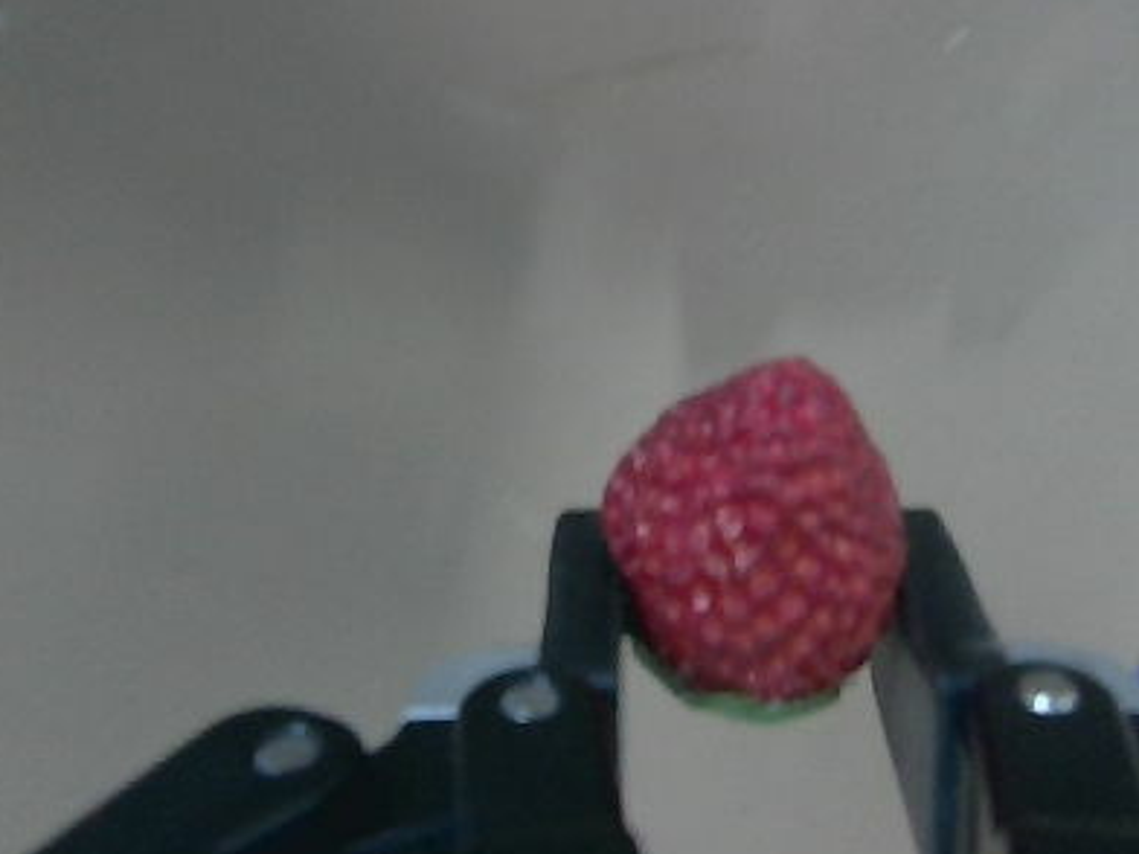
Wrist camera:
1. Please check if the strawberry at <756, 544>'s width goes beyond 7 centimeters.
No
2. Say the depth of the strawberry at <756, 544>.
5.3 inches
